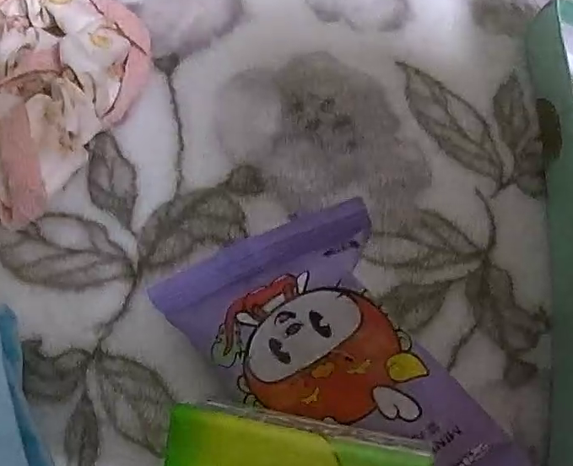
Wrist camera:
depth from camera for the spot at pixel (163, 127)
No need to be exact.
I'd say 17 centimetres.
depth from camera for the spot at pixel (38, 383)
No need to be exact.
I'd say 14 centimetres.
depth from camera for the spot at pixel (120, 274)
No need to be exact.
I'd say 15 centimetres.
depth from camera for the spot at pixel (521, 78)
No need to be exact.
I'd say 19 centimetres.
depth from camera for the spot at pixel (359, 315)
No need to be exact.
I'd say 14 centimetres.
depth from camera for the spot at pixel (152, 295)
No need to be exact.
I'd say 14 centimetres.
